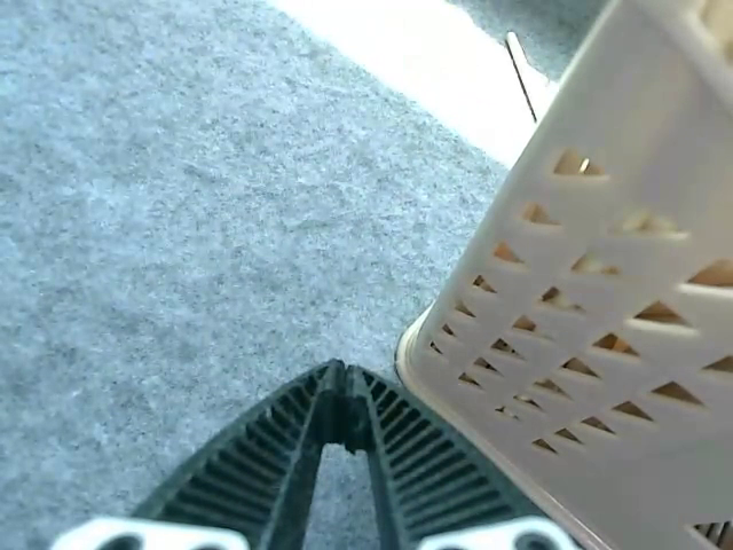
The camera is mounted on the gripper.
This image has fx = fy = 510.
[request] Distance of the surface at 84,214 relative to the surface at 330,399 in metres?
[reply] roughly 0.150 m
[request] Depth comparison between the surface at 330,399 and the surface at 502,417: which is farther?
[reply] the surface at 502,417
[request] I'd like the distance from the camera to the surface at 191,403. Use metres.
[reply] roughly 0.182 m
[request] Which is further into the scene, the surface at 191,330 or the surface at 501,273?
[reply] the surface at 191,330
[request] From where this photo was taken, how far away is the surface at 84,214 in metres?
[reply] roughly 0.208 m
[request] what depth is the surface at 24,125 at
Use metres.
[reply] roughly 0.223 m
